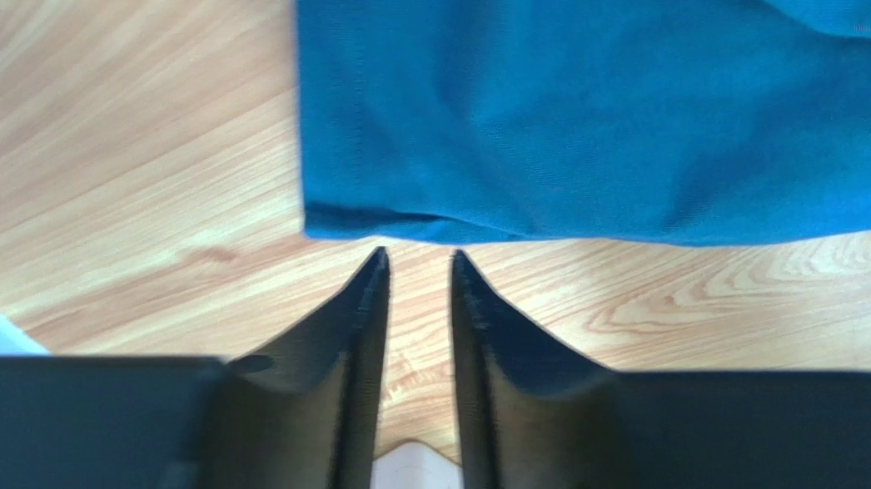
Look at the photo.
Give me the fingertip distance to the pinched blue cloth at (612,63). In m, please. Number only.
0.076
